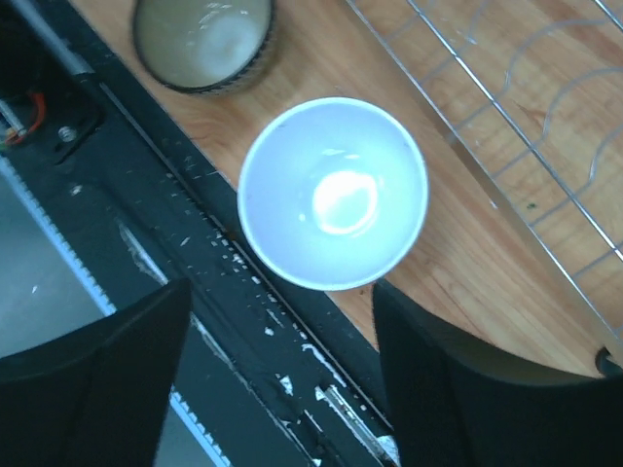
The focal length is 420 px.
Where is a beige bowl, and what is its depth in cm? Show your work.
Pixel: (204, 41)
Edge pixels: (135, 47), (274, 47)
Span in the image = 274 − 135 = 139 px
True span ≈ 10.6 cm
Distance = focal length × true span ÷ span in the image = 420 × 10.6 ÷ 139 = 32.0 cm
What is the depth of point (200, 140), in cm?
36.0
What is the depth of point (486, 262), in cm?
30.2
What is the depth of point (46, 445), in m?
0.064
